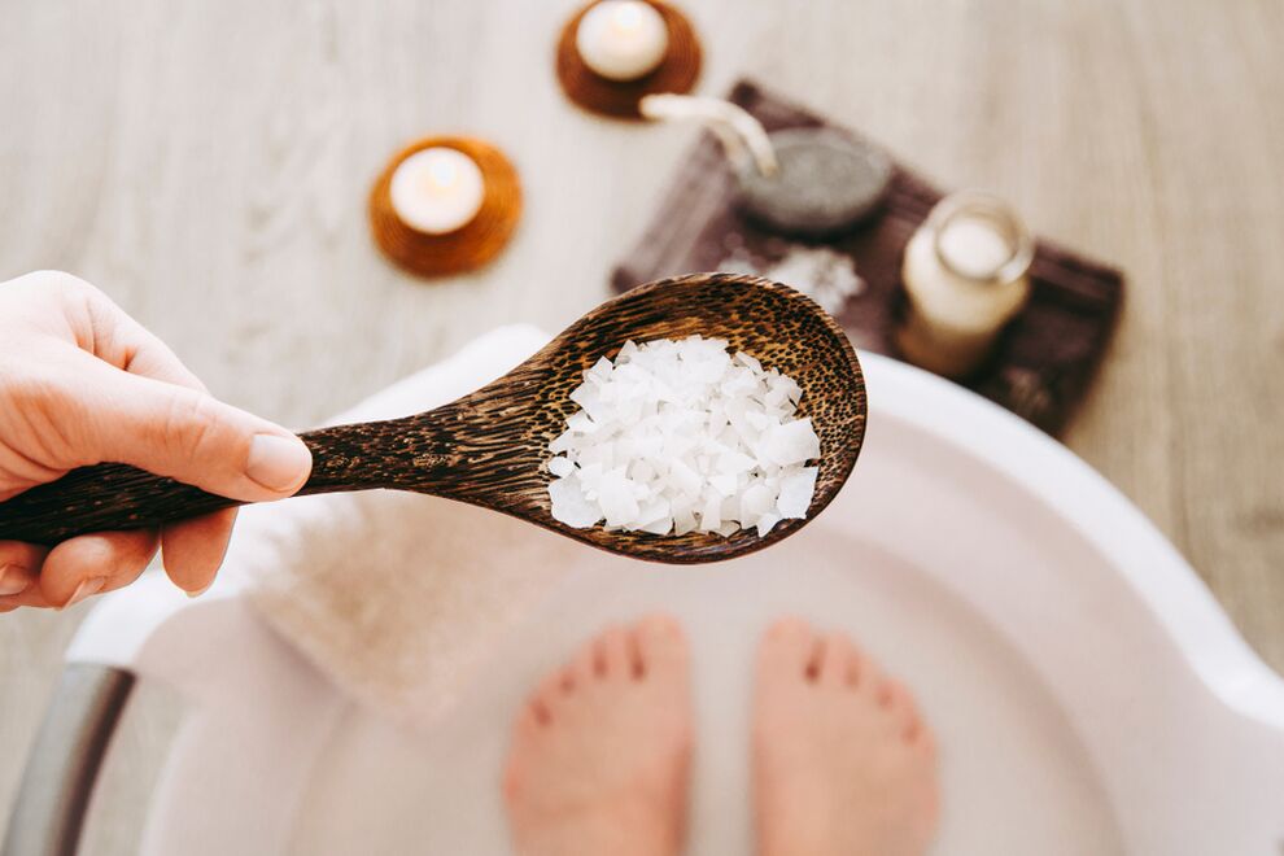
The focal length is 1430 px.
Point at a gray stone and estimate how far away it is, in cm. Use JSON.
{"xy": [816, 183], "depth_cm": 82.4}
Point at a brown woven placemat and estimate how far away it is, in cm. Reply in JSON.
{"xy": [873, 273], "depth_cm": 82.6}
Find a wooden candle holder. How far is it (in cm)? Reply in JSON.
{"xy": [463, 237], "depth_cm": 86.0}
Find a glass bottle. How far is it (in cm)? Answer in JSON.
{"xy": [963, 282], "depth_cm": 74.6}
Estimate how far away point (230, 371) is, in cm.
86.5
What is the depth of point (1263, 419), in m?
0.822
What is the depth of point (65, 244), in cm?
88.9
